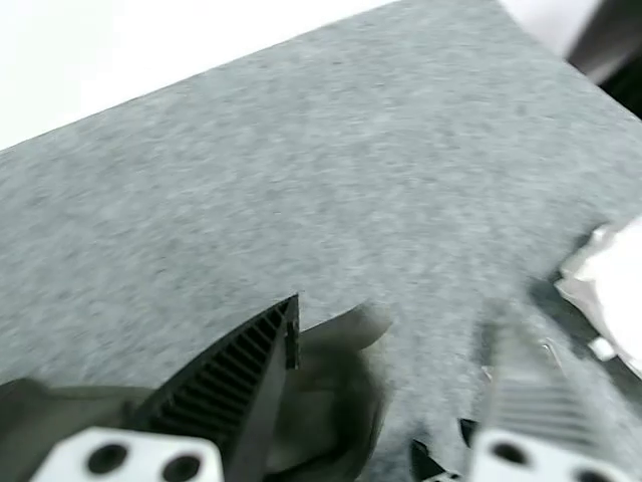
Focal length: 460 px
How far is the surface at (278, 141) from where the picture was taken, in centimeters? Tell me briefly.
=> About 40.3 centimetres.
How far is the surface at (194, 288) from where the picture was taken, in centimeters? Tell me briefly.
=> Depth: 33.6 centimetres.
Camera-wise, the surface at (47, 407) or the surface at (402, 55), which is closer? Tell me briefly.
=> It's the surface at (47, 407).
